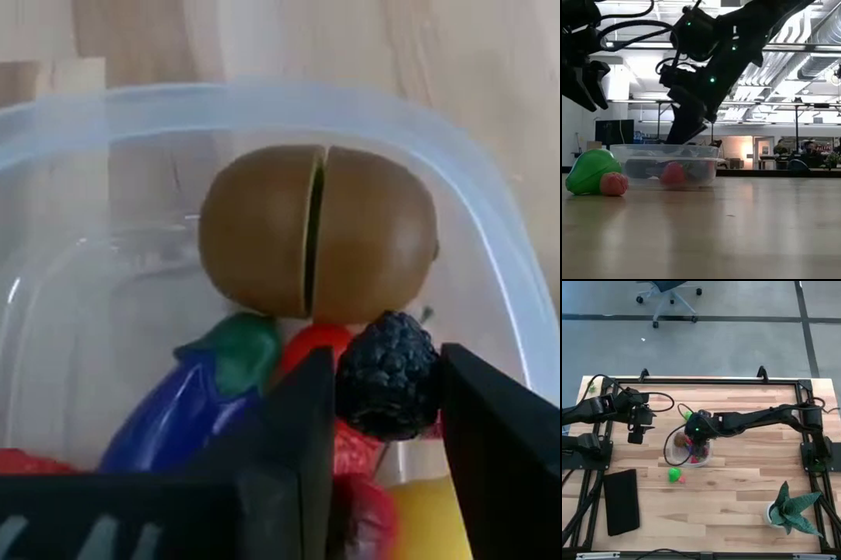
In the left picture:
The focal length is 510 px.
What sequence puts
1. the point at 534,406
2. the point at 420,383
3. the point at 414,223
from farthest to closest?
the point at 414,223
the point at 420,383
the point at 534,406

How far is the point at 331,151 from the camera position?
131 mm

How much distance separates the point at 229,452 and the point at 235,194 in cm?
8.1

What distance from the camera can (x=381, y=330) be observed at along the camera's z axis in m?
0.102

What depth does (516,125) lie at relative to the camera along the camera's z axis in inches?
7.43

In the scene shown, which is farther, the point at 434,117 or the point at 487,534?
the point at 434,117

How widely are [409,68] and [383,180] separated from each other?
3.75 inches

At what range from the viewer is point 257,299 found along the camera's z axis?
0.438 feet

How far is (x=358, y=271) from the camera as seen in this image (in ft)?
0.415

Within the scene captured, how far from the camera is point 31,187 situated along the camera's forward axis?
18.1 cm

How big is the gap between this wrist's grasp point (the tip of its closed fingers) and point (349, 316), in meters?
0.027

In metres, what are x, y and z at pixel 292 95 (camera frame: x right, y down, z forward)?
(0.005, -0.069, 0.192)

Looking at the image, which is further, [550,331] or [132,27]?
[132,27]

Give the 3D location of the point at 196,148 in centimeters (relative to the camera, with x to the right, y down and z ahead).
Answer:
(-2.9, -4.7, 18.5)

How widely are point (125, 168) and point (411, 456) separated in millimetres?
136

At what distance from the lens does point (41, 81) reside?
19.3 cm

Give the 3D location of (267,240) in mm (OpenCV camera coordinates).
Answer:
(-2, -10, 129)

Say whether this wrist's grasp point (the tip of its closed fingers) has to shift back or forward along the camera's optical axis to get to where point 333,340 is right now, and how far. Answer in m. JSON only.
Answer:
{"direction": "forward", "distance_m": 0.023}

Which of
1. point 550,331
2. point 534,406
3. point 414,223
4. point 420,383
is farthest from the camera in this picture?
point 550,331

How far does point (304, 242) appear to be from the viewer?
125mm

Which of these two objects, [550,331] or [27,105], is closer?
[550,331]

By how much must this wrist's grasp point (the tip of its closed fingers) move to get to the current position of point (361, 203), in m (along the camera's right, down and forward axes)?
(-0.004, -0.038, 0.017)

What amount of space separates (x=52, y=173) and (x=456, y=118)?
0.484 ft

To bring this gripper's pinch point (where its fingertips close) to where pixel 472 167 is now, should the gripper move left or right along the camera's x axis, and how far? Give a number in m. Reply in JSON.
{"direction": "right", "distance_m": 0.048}

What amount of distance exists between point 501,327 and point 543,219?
4.6 centimetres

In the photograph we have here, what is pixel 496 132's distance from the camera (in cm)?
18.8

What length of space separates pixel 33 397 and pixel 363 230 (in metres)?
0.112
